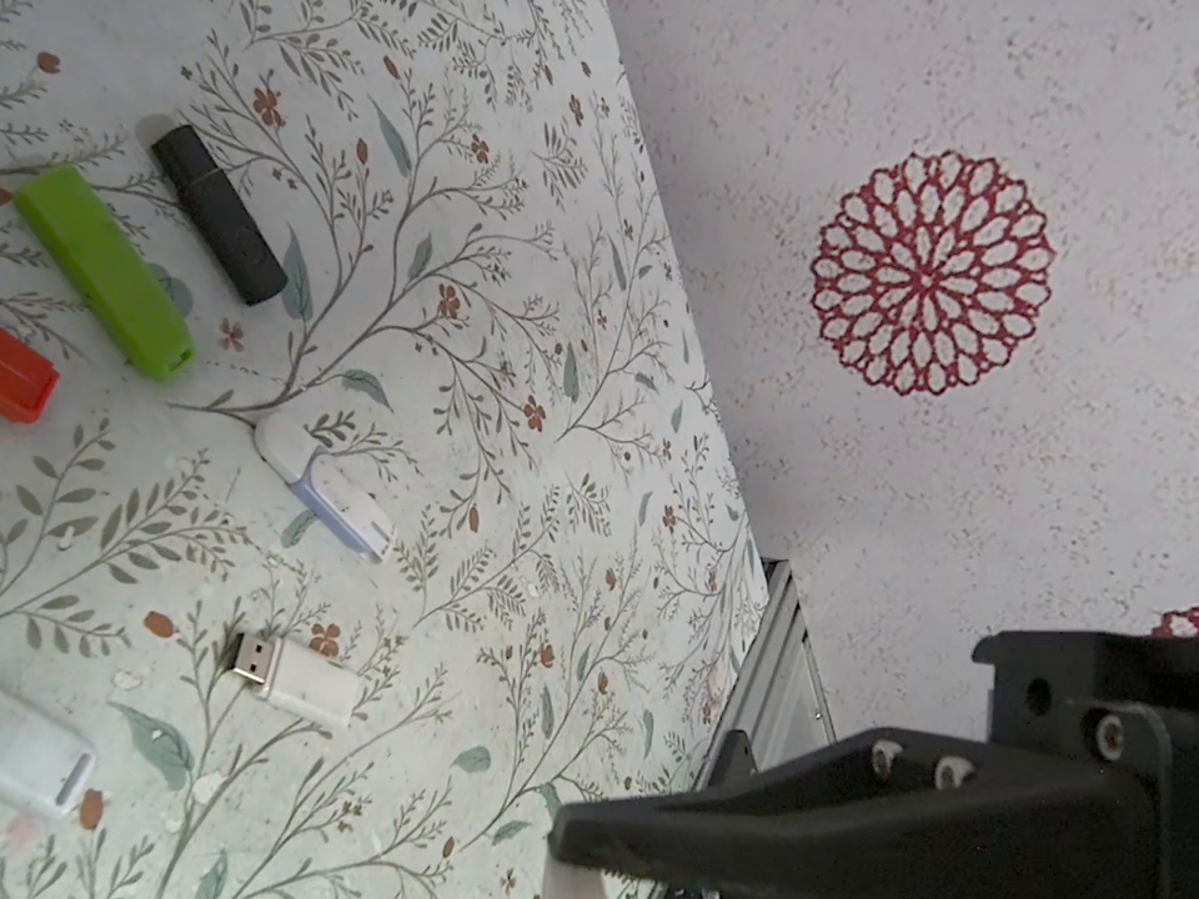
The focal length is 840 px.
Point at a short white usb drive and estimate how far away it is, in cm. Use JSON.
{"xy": [291, 673], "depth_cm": 26.8}
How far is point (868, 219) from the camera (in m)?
0.65
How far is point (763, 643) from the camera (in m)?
0.69
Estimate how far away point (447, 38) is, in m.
0.39
